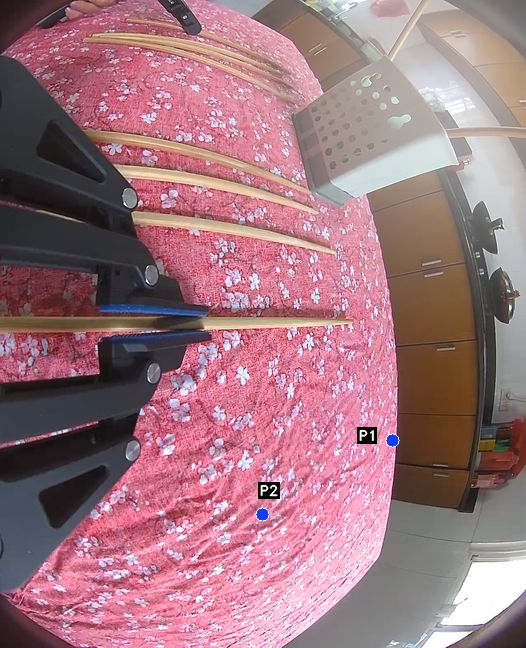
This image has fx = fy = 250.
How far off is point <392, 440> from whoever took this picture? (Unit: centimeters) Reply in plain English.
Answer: Estimated at 30.5 cm.
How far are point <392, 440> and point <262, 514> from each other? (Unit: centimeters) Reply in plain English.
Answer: Close to 25.2 cm.
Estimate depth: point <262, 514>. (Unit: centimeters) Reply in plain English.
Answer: Its depth is about 14.5 cm.
